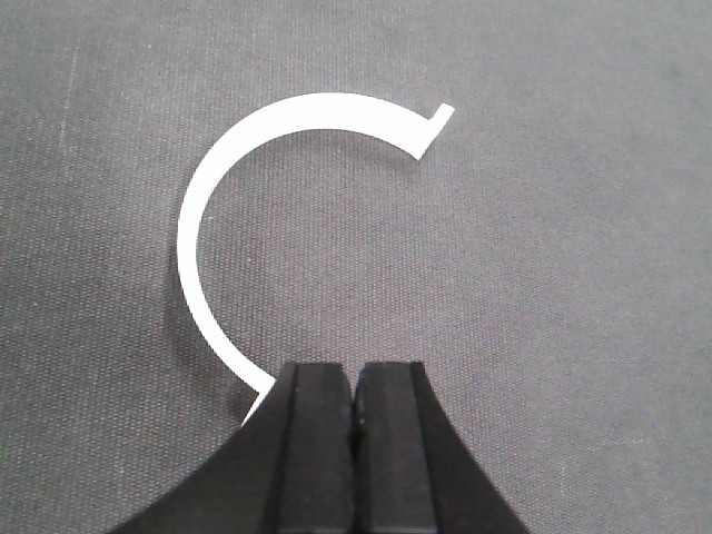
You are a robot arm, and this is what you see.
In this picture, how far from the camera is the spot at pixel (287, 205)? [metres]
0.288 metres.
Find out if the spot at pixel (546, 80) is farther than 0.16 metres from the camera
Yes.
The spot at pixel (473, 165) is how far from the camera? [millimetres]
323 millimetres.
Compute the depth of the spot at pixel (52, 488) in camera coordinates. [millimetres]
228 millimetres.
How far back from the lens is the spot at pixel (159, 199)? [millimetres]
273 millimetres.
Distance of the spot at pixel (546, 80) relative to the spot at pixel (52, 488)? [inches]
13.7 inches.
